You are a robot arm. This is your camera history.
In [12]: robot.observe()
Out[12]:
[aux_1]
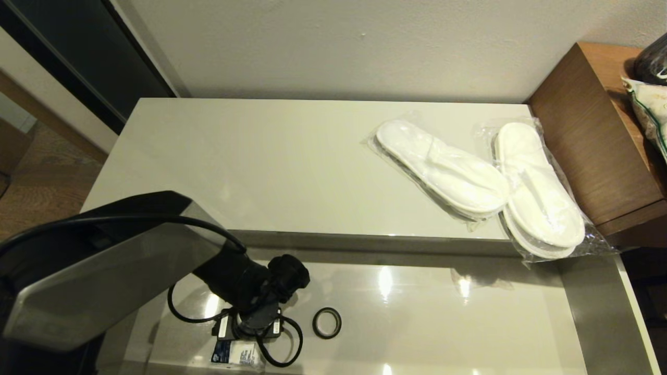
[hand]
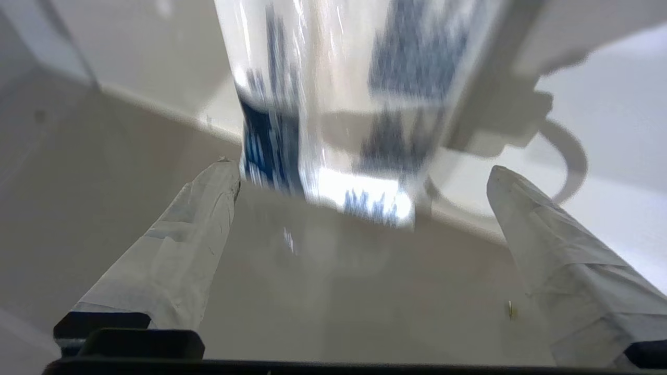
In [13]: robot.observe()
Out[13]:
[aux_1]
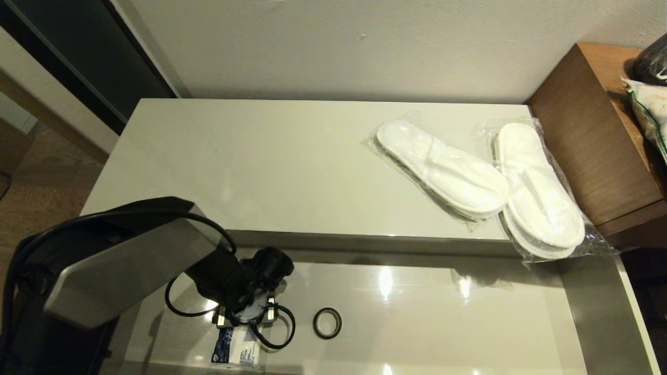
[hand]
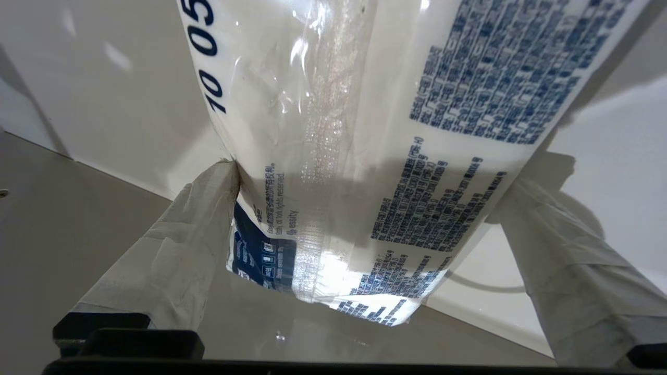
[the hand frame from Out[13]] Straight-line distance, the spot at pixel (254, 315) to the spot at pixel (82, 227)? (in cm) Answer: 12.7 centimeters
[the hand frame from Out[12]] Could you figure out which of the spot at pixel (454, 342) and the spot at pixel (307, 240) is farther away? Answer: the spot at pixel (307, 240)
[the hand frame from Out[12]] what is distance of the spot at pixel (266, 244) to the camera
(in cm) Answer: 20.4 centimeters
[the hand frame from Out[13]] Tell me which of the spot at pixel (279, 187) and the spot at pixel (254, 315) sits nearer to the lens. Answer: the spot at pixel (279, 187)
